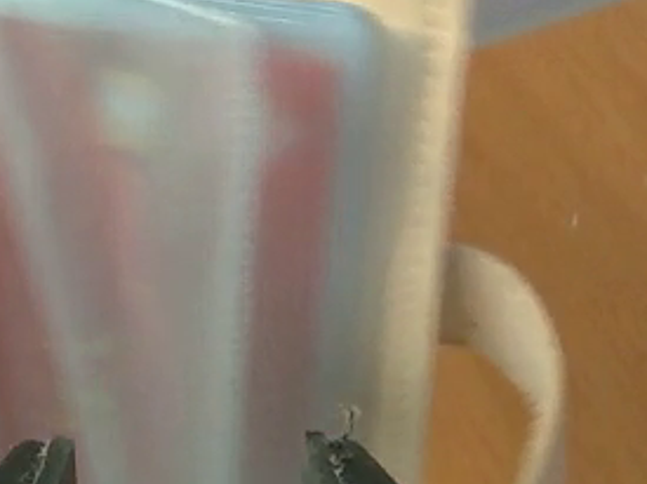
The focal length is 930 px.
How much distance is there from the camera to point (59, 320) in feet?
0.47

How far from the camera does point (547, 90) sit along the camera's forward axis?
0.73m

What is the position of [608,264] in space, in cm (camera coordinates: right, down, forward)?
(17.5, 1.2, 61.3)

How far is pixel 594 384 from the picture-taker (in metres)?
0.56

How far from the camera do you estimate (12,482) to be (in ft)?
0.26

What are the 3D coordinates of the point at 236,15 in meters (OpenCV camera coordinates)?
(-0.010, -0.027, 0.108)

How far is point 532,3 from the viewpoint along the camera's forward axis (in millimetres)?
864

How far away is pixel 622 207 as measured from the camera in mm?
643

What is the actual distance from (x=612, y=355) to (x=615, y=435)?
0.169 ft

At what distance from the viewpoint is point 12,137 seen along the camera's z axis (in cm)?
12.5

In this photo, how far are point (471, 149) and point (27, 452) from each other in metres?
0.63

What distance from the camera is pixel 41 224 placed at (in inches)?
5.21

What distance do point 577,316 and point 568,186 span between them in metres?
0.11

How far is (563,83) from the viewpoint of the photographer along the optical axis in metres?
0.73

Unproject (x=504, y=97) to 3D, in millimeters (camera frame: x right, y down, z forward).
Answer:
(137, -112, 729)

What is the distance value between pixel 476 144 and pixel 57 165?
595 millimetres
